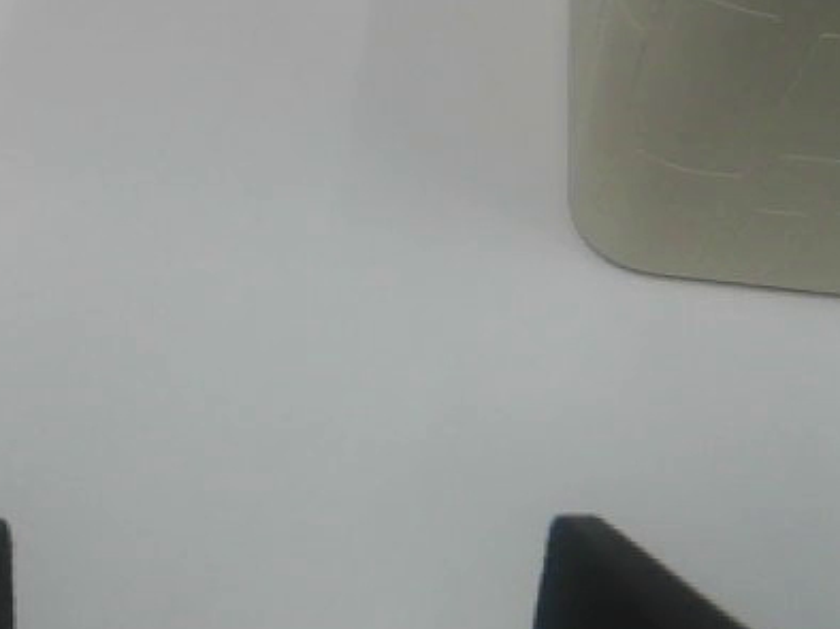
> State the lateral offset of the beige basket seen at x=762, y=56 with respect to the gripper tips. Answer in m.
Right 0.141 m
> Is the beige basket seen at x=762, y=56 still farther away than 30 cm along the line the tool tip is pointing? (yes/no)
No
